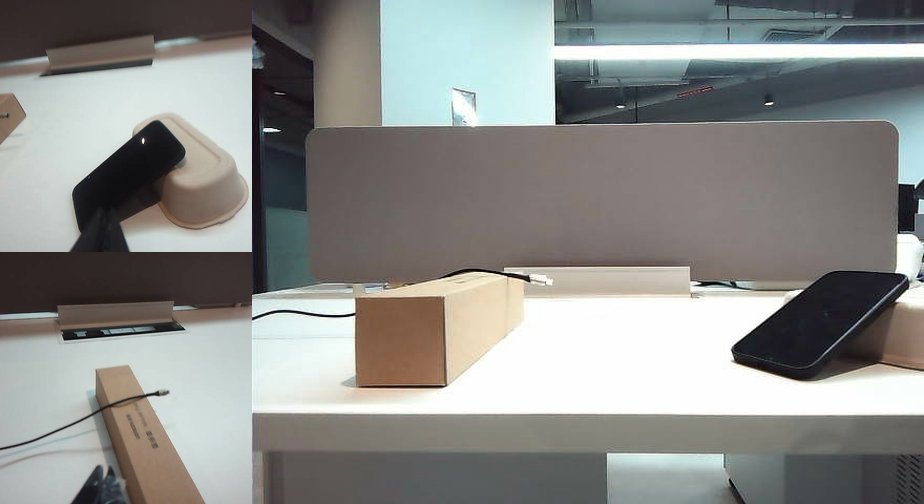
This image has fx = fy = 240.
Q: Straight-line distance, the cardboard box at (142,435) to the point at (65,292)?
(A) 273.0 cm (B) 89.2 cm (C) 51.0 cm (D) 156.0 cm
A: C
Q: Checking: how far is the point at (164,422) from the point at (118,263)?
(A) 47.3 cm (B) 10.6 cm (C) 22.3 cm
A: A
Q: What distance is there between the point at (202,488) and the point at (55,444)?
(A) 49.2 cm (B) 23.3 cm (C) 11.0 cm
A: B
Q: Q: distance between the point at (159,463) and the point at (125,406)?
(A) 18.7 cm (B) 3.1 cm (C) 5.7 cm (D) 10.3 cm
A: D
Q: What's the z-distance of the cardboard box at (142,435) from the camera?
(A) 17.4 cm (B) 9.2 cm (C) 33.1 cm (D) 62.8 cm
A: C
